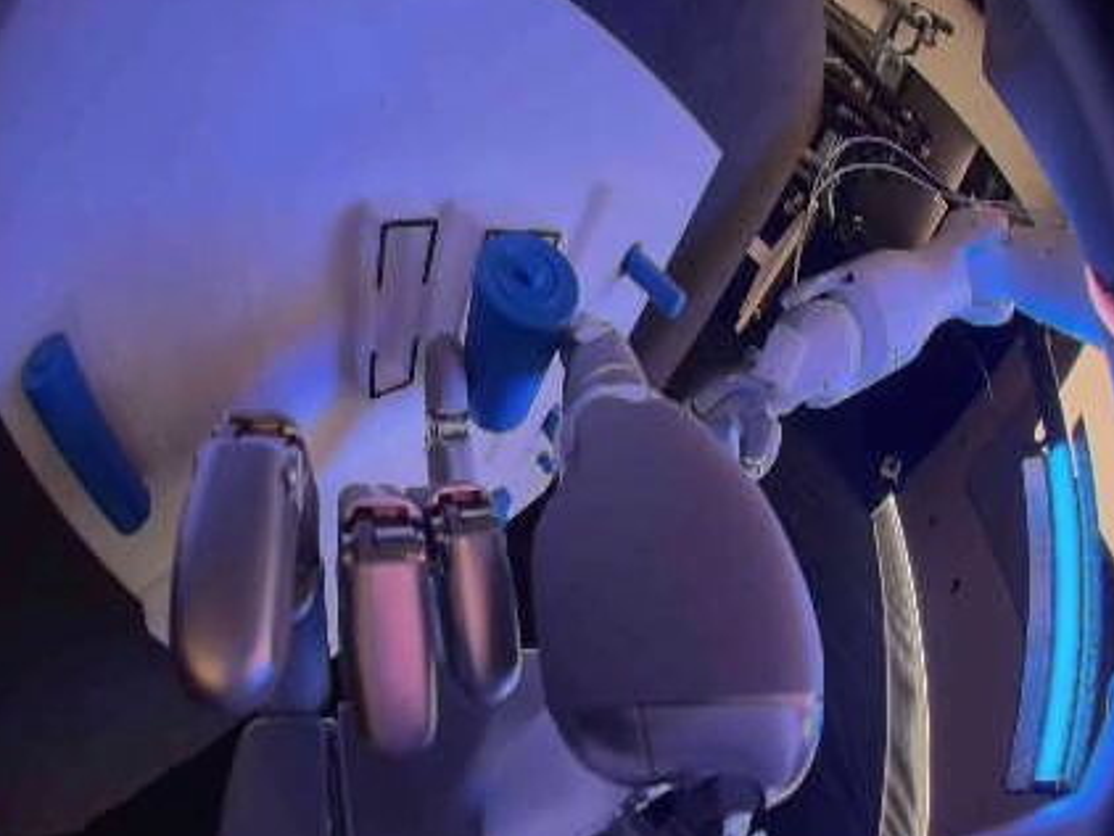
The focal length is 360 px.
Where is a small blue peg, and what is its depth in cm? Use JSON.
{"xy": [655, 280], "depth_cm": 19.8}
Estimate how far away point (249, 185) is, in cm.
6.1
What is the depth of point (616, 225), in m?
0.186
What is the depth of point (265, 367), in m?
0.094
